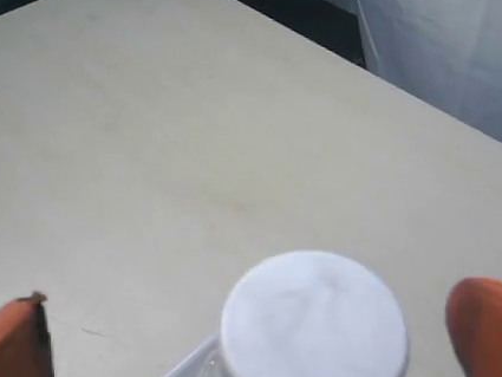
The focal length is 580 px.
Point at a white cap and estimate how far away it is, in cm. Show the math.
Location: (315, 340)
Edge pixels: (221, 356), (406, 356)
Apparent size = 406 - 221 = 185 px
Physical size ≈ 3.7 cm
Depth = focal length · physical size / apparent size = 580 · 3.7 / 185 = 11.6 cm
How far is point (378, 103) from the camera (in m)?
0.522
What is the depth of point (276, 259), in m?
0.135
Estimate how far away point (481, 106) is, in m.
0.553
